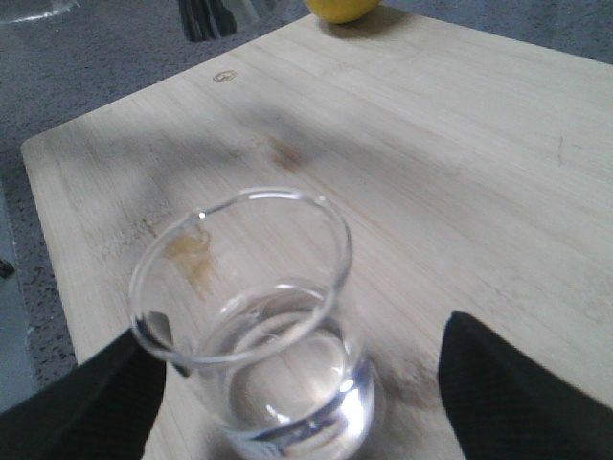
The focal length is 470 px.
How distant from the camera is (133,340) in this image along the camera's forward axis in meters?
0.099

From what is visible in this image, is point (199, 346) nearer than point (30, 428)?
No

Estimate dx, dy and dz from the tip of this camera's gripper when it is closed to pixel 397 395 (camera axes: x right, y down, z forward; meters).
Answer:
(0.023, 0.016, 0.010)

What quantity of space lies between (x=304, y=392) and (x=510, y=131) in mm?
145

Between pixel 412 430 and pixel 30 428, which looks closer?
pixel 30 428

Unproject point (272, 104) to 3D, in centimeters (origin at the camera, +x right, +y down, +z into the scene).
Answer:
(-2.2, -6.9, 28.1)

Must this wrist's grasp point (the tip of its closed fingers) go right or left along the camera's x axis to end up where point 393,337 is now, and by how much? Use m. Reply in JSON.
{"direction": "right", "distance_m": 0.024}

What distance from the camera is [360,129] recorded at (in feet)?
0.782

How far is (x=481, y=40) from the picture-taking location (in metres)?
0.274

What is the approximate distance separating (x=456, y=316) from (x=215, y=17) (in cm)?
14.9

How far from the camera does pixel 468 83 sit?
244mm

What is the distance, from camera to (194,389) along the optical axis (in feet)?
0.475

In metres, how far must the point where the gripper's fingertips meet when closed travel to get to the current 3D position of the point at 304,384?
0.023

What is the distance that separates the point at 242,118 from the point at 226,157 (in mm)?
39

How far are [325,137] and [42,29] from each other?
524 millimetres

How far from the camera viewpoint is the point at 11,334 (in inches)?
8.58

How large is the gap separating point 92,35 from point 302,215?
454 millimetres

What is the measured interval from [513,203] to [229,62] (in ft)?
0.796

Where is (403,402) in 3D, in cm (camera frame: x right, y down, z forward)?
(2.5, 4.9, 12.6)

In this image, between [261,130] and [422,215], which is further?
[261,130]

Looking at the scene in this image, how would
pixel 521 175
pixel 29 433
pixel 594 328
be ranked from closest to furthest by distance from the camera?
pixel 29 433
pixel 594 328
pixel 521 175

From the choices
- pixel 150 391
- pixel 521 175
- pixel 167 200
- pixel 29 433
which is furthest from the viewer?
pixel 167 200

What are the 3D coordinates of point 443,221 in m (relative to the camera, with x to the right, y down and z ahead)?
(0.050, 0.001, 0.173)

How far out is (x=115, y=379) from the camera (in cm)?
8.5

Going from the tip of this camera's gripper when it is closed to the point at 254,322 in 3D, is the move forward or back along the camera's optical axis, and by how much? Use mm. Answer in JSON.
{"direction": "forward", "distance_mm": 36}

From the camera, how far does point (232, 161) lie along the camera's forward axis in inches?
9.73

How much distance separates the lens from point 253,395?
135mm
